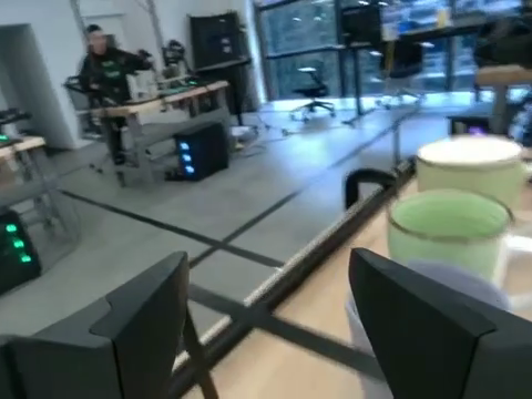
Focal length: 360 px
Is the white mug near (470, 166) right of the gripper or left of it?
right
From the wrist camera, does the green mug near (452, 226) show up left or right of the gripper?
right
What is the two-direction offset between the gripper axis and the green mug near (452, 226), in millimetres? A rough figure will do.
right 154 mm; down 53 mm
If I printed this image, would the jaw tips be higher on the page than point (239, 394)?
yes
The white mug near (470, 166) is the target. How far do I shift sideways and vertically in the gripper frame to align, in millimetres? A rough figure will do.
right 195 mm; down 21 mm
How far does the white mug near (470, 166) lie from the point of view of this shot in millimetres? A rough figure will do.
311 mm
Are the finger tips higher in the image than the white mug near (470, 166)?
no
